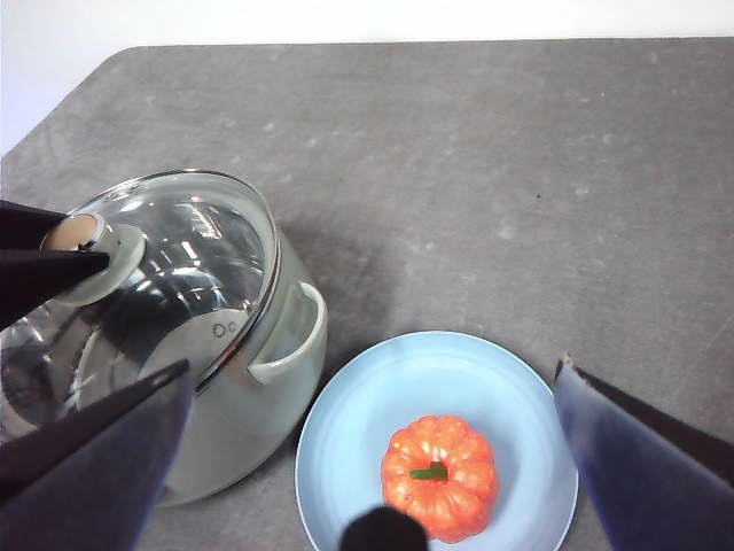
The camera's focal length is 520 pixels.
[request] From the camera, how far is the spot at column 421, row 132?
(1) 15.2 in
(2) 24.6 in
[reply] (2) 24.6 in
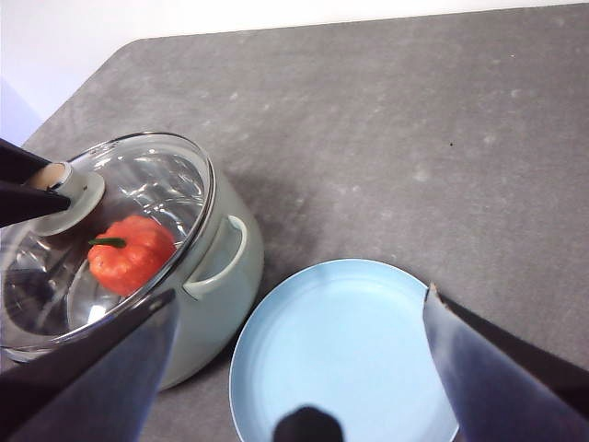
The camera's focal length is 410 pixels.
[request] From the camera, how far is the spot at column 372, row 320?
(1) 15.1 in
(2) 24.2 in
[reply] (1) 15.1 in
